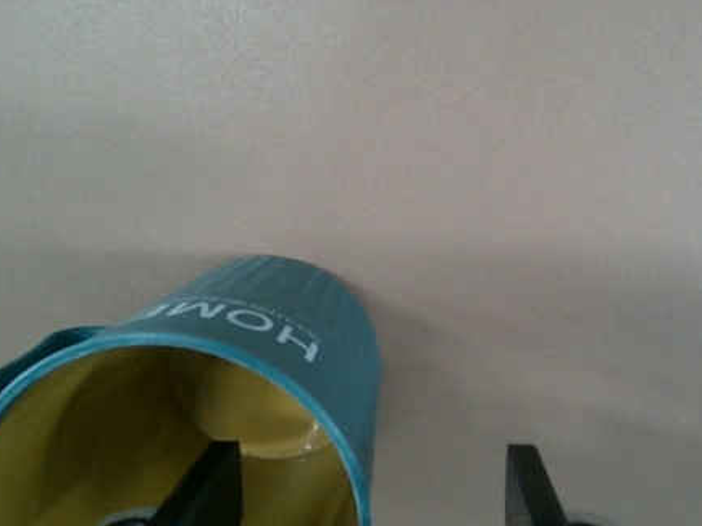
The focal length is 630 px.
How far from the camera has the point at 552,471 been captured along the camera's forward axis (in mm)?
224

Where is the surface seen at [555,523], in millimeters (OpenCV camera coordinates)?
(39, 50, 116)

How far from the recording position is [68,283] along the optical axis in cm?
22.8

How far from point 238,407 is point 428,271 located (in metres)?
0.08

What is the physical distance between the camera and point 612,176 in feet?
0.66

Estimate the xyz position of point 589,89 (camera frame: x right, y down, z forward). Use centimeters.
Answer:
(7.8, -5.7, 19.5)

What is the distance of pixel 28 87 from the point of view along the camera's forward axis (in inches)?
8.47

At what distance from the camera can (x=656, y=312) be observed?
0.21 m

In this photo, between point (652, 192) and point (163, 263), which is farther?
point (163, 263)

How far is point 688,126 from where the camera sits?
19.4cm

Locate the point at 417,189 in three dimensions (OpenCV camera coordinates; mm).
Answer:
(22, -25, 208)

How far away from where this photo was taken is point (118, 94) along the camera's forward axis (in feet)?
0.70

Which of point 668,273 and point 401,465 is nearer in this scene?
point 668,273

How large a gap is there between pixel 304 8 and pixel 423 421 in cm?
14.7

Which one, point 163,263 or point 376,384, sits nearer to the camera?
point 376,384

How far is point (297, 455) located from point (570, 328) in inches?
4.23

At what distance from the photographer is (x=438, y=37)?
7.76 inches

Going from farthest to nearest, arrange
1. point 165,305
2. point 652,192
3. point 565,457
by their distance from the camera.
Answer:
point 565,457
point 652,192
point 165,305

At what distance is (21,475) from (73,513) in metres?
0.02

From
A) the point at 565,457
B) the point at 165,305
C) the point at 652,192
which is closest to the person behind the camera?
the point at 165,305

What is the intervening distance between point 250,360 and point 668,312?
15.3 centimetres

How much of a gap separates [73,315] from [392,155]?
125mm

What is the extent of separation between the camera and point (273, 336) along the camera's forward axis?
0.14 metres
